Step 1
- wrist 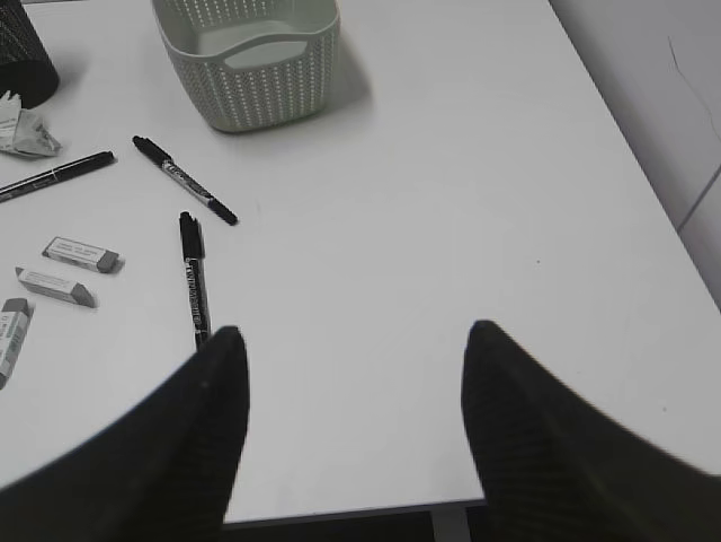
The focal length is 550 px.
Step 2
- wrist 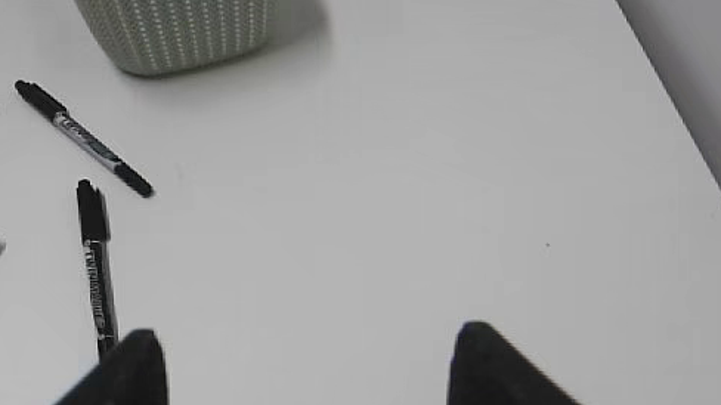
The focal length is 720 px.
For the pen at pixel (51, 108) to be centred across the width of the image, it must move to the right.
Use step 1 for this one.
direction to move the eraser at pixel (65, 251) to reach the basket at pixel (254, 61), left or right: right
